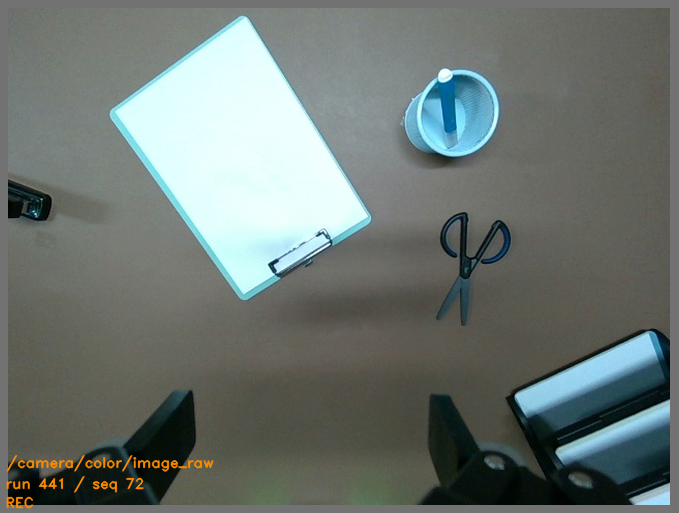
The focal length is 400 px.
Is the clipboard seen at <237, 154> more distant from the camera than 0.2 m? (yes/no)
Yes
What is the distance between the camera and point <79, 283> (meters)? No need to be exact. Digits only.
0.58
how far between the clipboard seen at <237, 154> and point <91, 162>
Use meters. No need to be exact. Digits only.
0.20
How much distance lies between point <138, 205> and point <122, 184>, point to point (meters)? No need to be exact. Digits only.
0.03
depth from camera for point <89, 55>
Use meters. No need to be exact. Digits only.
0.51
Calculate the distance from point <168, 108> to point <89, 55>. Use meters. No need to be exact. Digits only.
0.12
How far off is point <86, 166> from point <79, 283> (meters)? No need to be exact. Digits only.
0.17
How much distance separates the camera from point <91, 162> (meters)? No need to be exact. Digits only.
0.54
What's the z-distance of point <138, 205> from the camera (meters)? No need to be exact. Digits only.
0.55
